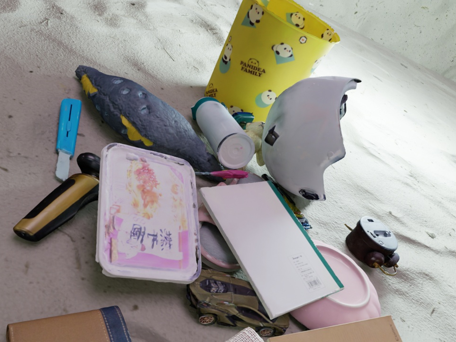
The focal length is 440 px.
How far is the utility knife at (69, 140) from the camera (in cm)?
68.1
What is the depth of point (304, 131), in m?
0.755
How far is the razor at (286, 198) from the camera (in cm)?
82.4
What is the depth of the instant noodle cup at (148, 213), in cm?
56.0
